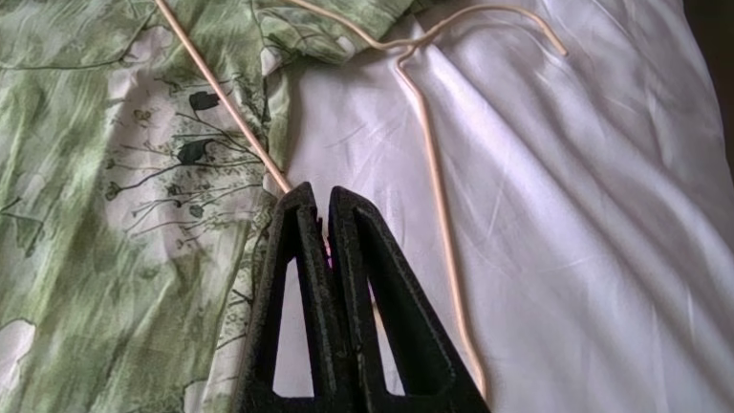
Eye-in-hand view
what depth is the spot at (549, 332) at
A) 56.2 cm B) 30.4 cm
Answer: B
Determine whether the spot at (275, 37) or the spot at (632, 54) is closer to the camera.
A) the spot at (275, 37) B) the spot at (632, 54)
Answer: A
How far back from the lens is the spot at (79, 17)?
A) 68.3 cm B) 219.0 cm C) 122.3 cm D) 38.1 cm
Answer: D
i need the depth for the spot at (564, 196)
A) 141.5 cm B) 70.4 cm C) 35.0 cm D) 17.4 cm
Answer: C
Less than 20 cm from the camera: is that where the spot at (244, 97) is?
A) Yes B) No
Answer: B
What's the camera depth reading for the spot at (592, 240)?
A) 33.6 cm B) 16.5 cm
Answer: A
